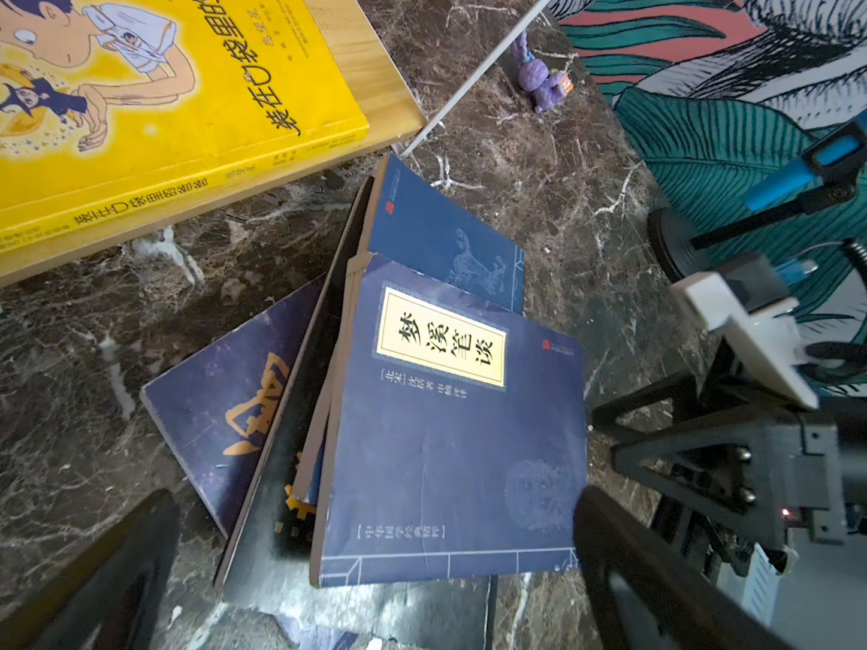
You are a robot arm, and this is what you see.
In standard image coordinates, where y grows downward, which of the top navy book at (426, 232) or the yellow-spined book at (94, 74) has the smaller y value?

the yellow-spined book

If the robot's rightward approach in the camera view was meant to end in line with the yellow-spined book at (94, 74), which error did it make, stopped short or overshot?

overshot

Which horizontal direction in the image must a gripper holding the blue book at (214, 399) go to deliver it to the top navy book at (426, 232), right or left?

right

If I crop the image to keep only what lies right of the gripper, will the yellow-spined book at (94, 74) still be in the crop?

no

